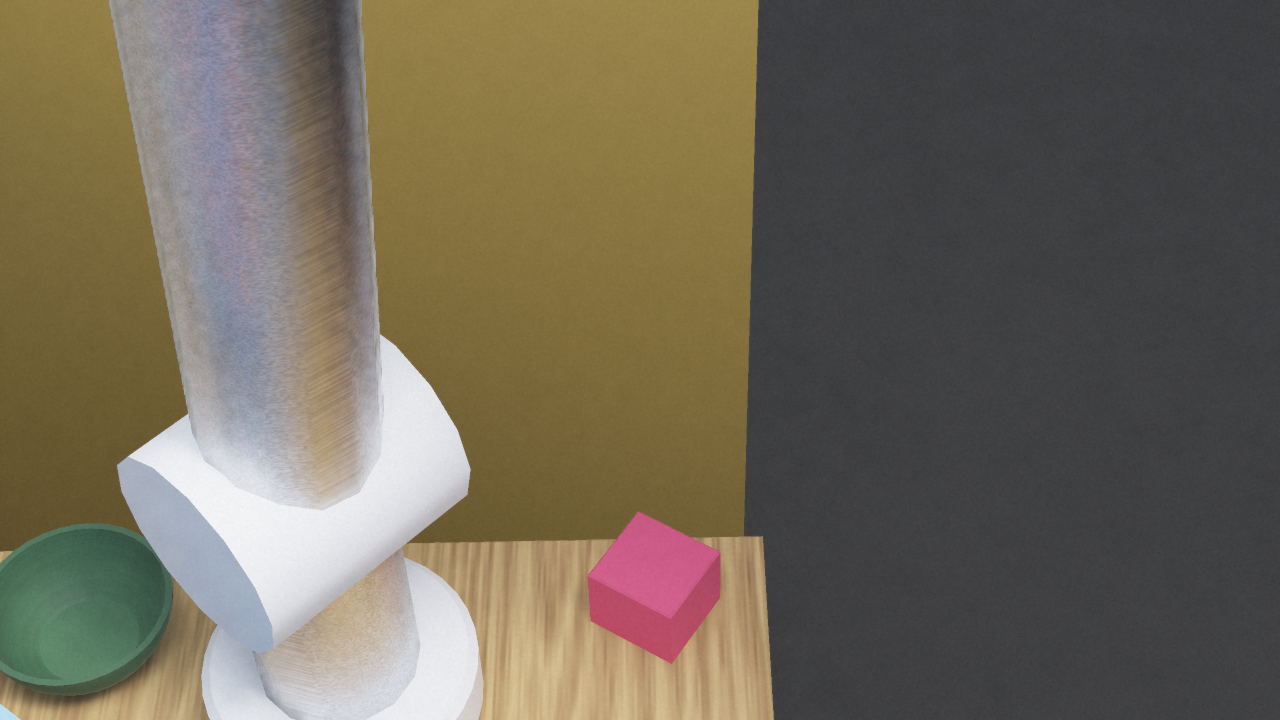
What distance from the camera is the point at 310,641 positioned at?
2.601 feet

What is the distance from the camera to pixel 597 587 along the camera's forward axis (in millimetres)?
888

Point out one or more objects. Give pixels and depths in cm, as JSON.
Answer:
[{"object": "block", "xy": [654, 586], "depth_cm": 88.1}]

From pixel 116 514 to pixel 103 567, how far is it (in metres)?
0.509

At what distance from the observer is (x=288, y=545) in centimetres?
72.2

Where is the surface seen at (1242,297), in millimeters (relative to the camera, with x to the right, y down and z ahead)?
(657, -68, 2206)

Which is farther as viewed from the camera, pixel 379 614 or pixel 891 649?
pixel 891 649

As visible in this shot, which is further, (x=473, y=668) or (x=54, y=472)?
(x=54, y=472)

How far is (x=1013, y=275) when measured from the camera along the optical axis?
7.332 feet

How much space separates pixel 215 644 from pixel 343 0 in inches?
15.68

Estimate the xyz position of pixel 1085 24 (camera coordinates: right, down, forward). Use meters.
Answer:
(0.554, -0.417, 2.515)

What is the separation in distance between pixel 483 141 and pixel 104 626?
0.376m

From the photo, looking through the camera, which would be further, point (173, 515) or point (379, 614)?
point (379, 614)

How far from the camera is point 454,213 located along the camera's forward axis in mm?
1198

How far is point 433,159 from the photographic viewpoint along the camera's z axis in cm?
116.5

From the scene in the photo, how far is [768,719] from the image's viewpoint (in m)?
0.878

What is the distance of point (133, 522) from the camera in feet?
4.671

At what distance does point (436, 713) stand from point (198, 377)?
22.9 centimetres
